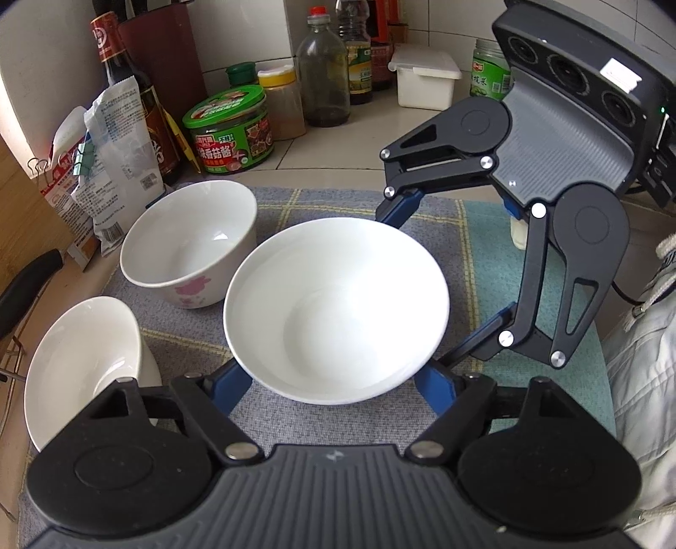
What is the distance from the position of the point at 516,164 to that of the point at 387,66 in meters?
0.46

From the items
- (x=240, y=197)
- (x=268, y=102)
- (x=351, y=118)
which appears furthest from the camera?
(x=351, y=118)

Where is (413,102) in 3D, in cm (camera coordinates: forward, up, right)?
(42.1, 28.3, 12.3)

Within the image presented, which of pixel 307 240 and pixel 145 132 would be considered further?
pixel 145 132

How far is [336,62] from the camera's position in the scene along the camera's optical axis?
1.091 ft

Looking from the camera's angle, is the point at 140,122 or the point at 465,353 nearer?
the point at 465,353

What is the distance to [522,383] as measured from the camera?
0.529 feet

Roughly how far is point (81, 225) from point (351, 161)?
0.31m

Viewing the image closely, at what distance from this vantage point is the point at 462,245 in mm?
236

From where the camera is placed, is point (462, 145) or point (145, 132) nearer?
point (462, 145)

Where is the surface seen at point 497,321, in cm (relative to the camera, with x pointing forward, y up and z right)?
(13.3, -1.7, 7.6)

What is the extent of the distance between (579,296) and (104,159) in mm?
450

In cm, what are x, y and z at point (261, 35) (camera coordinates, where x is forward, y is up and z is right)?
(31.8, 33.6, -9.8)

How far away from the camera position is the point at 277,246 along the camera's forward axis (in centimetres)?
17.5

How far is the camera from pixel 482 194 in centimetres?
27.8

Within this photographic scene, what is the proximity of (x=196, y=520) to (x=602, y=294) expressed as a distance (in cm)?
15.5

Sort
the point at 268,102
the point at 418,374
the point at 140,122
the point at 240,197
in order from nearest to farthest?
the point at 418,374 < the point at 240,197 < the point at 140,122 < the point at 268,102

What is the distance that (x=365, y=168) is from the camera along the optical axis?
32.0cm

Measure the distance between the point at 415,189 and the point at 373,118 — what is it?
0.30 m

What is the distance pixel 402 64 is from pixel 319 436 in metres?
0.48

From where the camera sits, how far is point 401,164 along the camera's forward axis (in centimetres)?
18.5

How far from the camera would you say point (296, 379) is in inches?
5.71

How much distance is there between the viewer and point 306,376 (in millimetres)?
153
